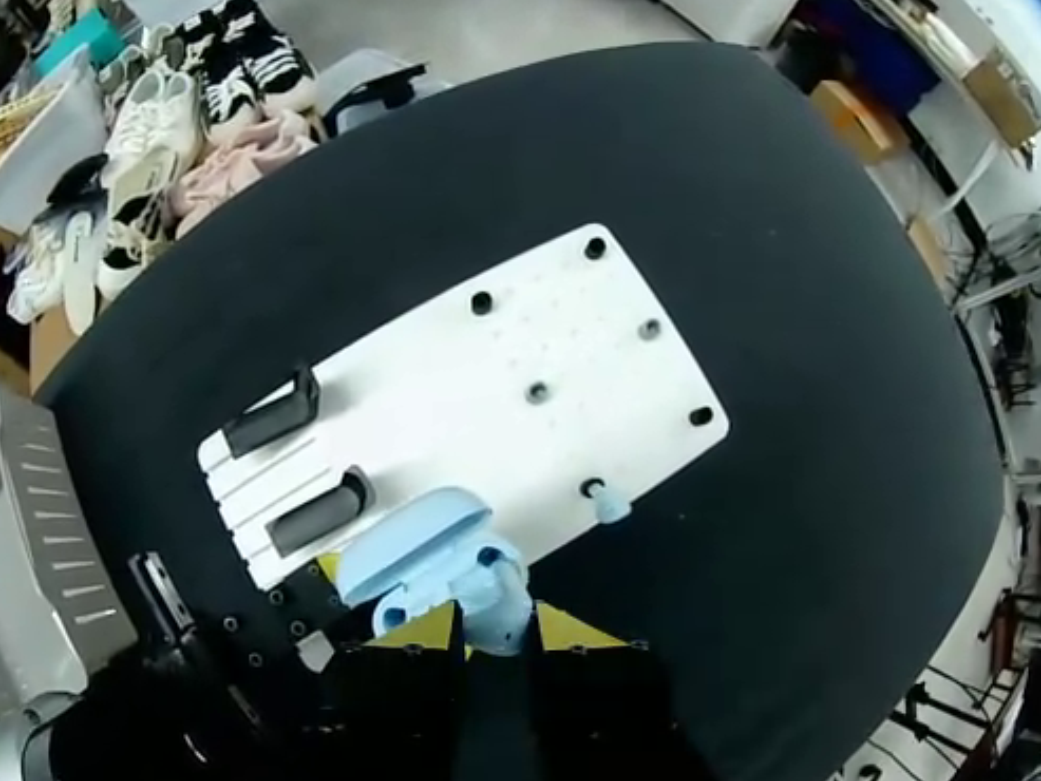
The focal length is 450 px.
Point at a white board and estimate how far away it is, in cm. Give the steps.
Location: (425, 408)
Endpoints: (391, 321), (526, 560)
Apparent size = √((526 − 391)² + (560 − 321)²) = 274 px
Physical size ≈ 15.7 cm
Depth = focal length × physical size / apparent size = 450 × 15.7 / 274 = 25.8 cm
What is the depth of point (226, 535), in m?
0.240
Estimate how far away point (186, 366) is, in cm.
25.1
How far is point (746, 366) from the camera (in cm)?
26.5
